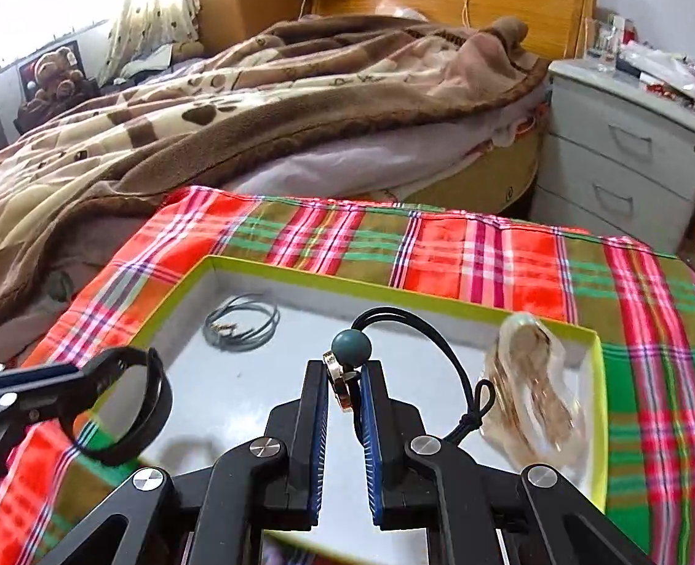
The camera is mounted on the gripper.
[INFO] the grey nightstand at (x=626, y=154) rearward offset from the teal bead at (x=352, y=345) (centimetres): 46.6
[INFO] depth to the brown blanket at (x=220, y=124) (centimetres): 50.1
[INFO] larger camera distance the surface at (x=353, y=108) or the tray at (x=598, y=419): surface at (x=353, y=108)
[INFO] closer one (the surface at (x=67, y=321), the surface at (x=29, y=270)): surface at (x=67, y=321)
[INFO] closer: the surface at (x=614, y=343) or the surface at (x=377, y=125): surface at (x=614, y=343)
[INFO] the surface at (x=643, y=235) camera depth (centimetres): 62.5
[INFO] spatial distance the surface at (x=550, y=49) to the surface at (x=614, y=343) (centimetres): 107.0
